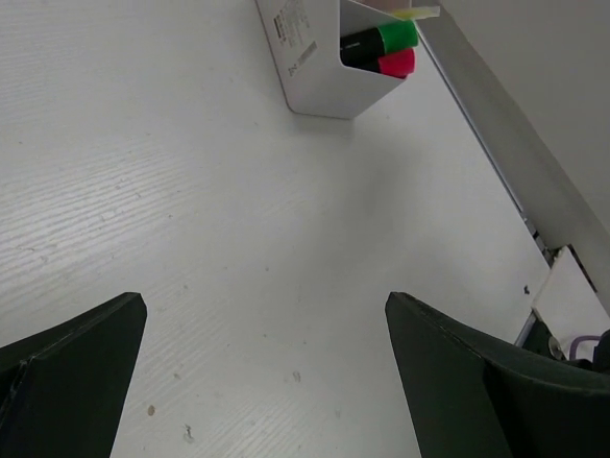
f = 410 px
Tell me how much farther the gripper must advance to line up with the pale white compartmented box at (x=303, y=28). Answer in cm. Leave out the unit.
29

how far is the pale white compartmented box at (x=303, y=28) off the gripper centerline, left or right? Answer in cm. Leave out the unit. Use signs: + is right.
3

